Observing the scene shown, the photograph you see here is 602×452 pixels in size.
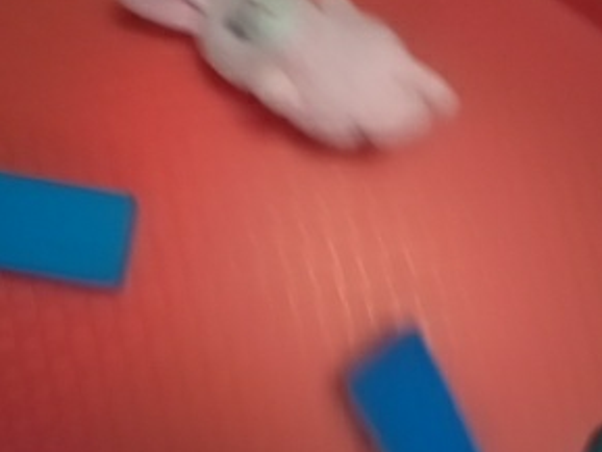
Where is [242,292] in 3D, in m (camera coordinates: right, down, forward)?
(-0.019, 0.022, 0.227)

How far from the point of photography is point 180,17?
0.764ft

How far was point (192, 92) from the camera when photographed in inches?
9.38

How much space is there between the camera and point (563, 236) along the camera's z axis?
0.778 feet

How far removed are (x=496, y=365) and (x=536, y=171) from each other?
70 millimetres

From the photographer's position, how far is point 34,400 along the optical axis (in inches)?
8.53

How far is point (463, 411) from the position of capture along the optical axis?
22.4 cm

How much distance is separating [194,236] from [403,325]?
7.5cm

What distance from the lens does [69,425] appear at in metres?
0.22

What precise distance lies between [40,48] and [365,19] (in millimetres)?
110

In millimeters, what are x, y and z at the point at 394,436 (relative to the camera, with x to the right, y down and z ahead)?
(29, 66, 211)

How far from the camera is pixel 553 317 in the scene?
23.2cm

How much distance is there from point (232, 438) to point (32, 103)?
130 millimetres

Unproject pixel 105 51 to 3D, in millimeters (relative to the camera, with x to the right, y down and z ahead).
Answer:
(-67, -60, 239)

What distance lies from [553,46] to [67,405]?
0.21 m

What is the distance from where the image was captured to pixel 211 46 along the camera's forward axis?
22.2 centimetres

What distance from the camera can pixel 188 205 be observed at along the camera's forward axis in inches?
9.11
